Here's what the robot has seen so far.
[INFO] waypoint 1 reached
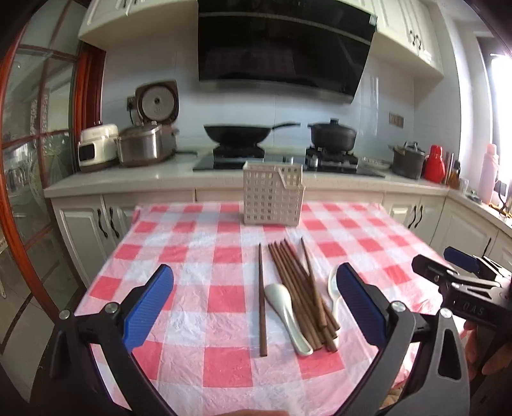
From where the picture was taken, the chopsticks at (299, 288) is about 0.302 m away.
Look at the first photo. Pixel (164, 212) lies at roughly 0.558 m from the camera.
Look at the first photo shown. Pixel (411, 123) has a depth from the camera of 1.143 m.
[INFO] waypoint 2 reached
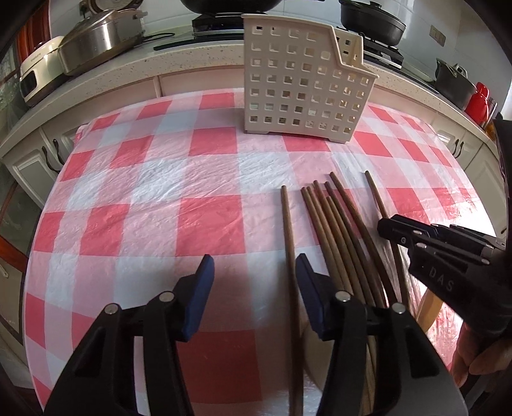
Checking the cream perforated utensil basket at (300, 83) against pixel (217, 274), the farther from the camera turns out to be the cream perforated utensil basket at (300, 83).
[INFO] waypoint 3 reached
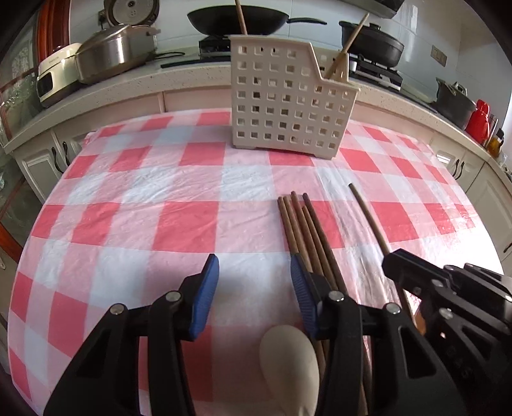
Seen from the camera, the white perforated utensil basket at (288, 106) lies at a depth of 0.202 m.
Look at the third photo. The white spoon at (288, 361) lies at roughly 0.093 m from the camera.
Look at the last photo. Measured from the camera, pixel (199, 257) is 0.151 m away.
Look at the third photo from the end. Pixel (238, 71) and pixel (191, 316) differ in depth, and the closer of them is pixel (191, 316).
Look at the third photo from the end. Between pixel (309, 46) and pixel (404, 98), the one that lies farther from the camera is pixel (404, 98).
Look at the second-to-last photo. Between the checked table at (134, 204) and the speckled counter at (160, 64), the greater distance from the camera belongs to the speckled counter.
